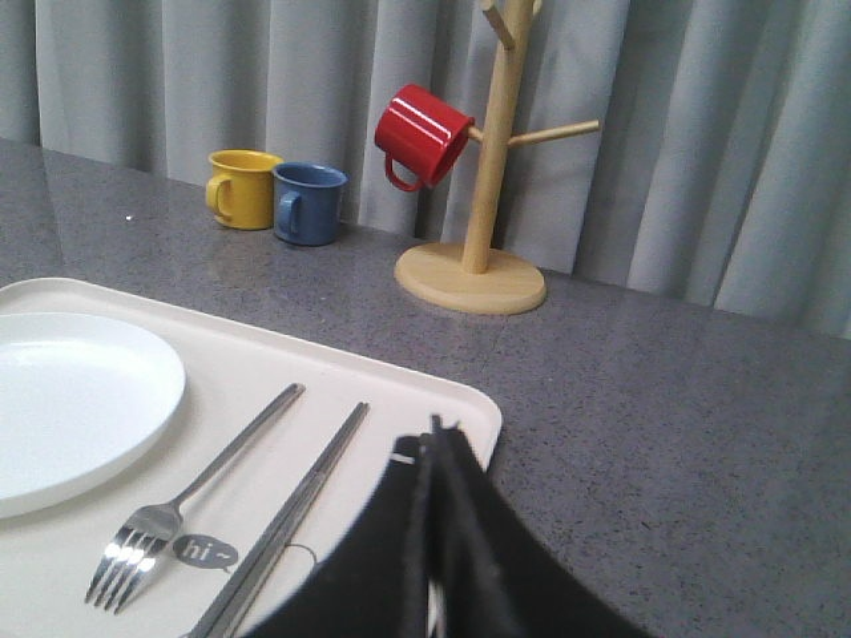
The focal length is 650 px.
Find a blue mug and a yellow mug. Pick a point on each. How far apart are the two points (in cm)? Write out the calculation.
Blue mug: at (309, 189), depth ≈ 63.6 cm
Yellow mug: at (241, 186), depth ≈ 66.6 cm
Gap across the image ≈ 7.4 cm
Depth gap = 66.6 - 63.6 = 3.0 cm
Total distance = √(gap across the image² + depth gap²) = √(7.4² + 3.0²) = 8.0 cm
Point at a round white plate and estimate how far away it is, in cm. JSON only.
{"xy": [93, 384], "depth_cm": 40.2}
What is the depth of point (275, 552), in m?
0.310
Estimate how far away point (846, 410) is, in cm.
50.8
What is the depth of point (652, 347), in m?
0.561
